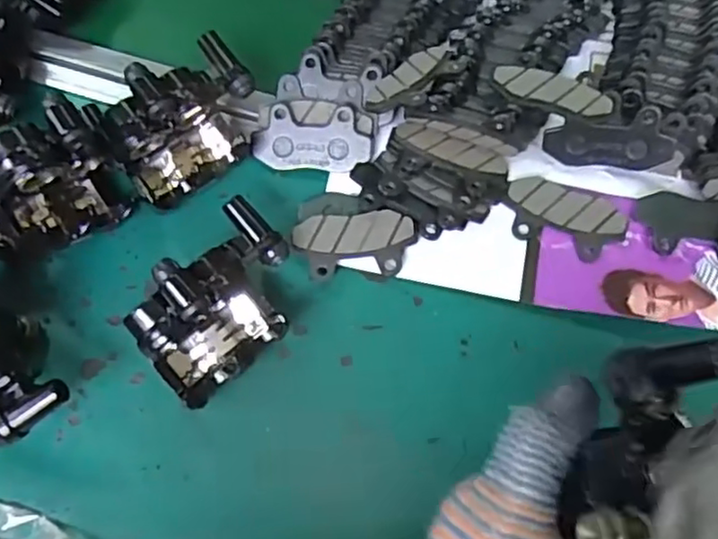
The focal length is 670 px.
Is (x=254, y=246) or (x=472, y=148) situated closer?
(x=254, y=246)

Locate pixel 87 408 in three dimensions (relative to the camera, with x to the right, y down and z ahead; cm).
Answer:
(-14.8, 7.6, 36.2)

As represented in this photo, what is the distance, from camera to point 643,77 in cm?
41.1

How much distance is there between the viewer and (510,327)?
1.266ft

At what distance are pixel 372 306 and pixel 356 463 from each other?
8.8cm

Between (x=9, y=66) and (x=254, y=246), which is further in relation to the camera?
(x=9, y=66)

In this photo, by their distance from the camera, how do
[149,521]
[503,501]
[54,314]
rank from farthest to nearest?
[54,314] → [149,521] → [503,501]

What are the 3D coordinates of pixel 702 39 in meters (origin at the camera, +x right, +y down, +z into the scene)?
(0.220, -0.148, 0.431)

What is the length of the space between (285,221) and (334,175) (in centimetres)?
4.3

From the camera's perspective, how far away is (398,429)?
362mm

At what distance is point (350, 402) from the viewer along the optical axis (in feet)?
1.21

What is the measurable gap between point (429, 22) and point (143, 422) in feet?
1.01

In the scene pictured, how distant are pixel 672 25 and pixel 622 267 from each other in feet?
0.56

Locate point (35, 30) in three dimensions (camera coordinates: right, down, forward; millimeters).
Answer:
(-220, -163, 451)

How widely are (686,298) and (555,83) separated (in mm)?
146

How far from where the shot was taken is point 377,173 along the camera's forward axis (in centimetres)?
40.4

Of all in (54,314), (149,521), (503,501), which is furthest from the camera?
(54,314)

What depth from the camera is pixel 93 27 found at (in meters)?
0.46

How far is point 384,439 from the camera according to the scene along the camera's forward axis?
14.17 inches

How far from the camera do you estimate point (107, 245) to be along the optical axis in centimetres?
39.7

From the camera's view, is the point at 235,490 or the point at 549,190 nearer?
the point at 235,490

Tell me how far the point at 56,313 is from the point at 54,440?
7.3 cm

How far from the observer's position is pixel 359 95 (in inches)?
16.36
